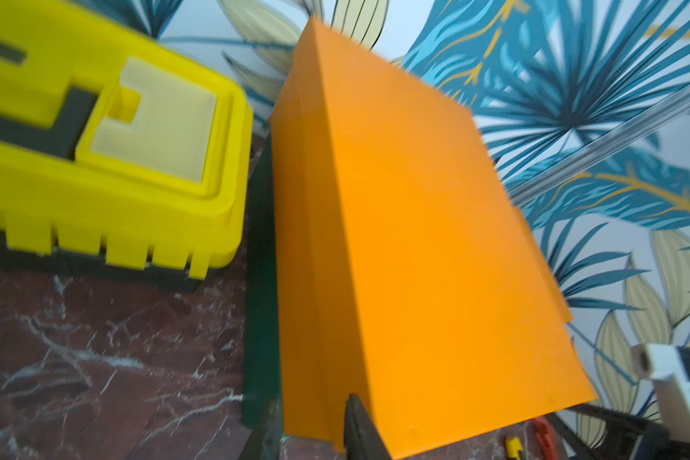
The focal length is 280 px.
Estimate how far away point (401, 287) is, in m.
0.181
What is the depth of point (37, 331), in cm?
26.2
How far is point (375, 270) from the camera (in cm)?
17.5
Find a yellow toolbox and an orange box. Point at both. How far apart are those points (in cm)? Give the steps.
Yellow toolbox: pixel (82, 137), depth ≈ 17.8 cm
Orange box: pixel (420, 315), depth ≈ 17.8 cm
Difference across the image ≈ 24.0 cm
Depth difference = 17.8 − 17.8 = 0.0 cm
Distance = √(difference across the image² + depth difference²) = √(24.0² + 0.0²) = 24.0 cm
